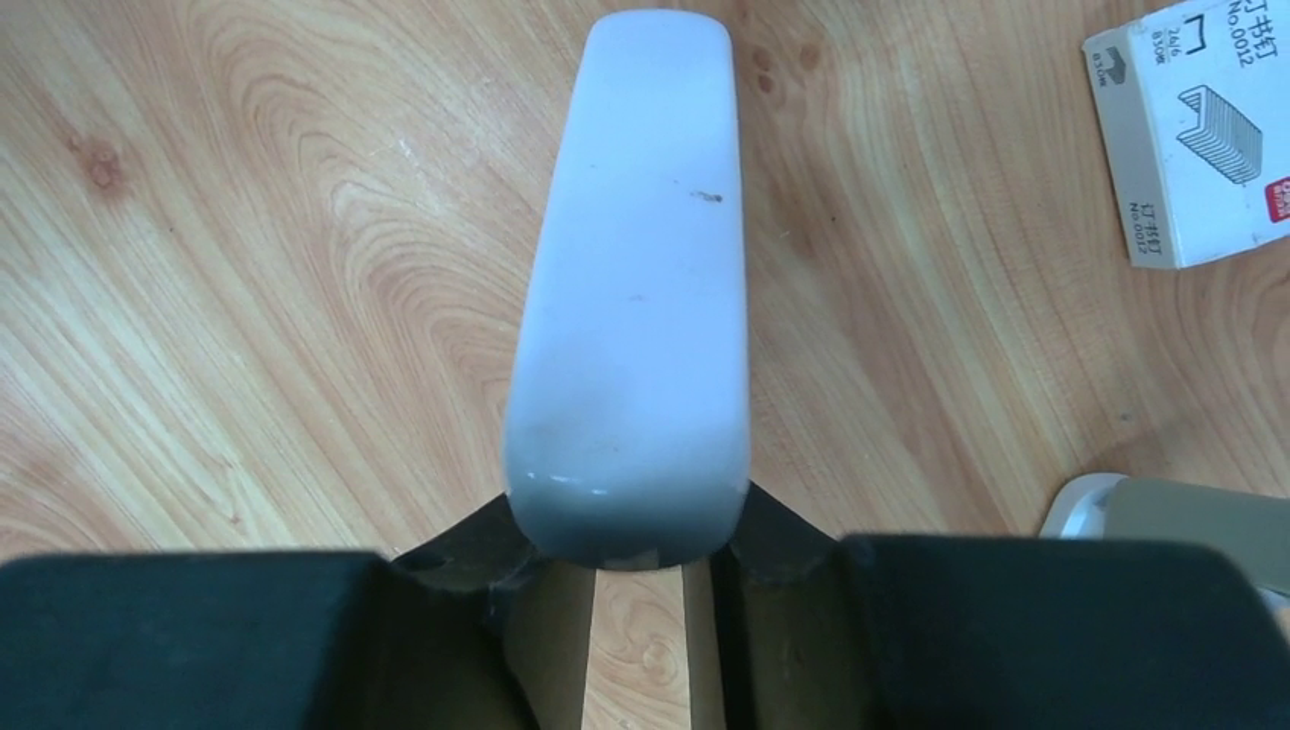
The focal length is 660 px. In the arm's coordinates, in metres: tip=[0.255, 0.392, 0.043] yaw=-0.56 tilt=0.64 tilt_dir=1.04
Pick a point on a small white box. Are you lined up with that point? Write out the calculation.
Small white box: at (1188, 69)
Spot straight below the gripper: (619, 406)
Offset right in the picture ≈ 0.119 m
Offset up in the picture ≈ 0.078 m
Picture right, in the arm's axes = (cos(yaw), sin(yaw)) = (cos(-0.56), sin(-0.56)) = (0.847, -0.531)
Picture up, in the arm's axes = (-sin(yaw), cos(yaw)) = (0.531, 0.847)
Move = offset right · picture right + offset up · picture up = 0.119 · (0.847, -0.531) + 0.078 · (0.531, 0.847) = (0.142, 0.003) m
Target = tip + move = (0.255, 0.392) + (0.142, 0.003) = (0.397, 0.395) m
Length of the move = √(0.142² + 0.003²) = 0.142 m
Lined up (within 0.02 m)? 0.142 ≥ 0.02, so no
